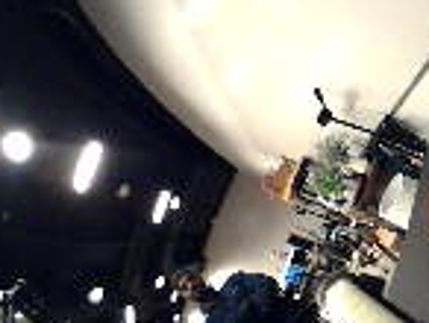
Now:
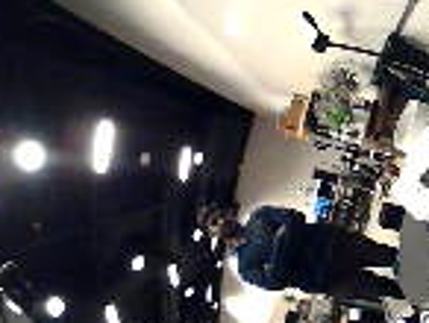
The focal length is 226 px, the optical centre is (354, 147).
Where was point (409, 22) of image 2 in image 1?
[404, 106]
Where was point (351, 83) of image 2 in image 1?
[343, 155]
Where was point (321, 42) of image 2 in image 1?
[325, 117]
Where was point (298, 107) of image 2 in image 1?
[286, 170]
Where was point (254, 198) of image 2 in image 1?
[224, 258]
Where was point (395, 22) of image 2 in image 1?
[390, 105]
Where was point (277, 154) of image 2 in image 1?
[254, 217]
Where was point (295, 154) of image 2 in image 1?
[273, 219]
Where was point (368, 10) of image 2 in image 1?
[369, 94]
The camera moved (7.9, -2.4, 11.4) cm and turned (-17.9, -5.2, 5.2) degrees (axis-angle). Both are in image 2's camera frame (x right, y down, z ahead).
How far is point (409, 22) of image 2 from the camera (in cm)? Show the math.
Match in image 1: (404, 106)
Lens distortion: too large to triangulate
Estimated depth ≈ 90.6 cm
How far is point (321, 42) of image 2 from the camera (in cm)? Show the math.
Match in image 1: (325, 117)
Lens distortion: too large to triangulate
Estimated depth ≈ 106.0 cm
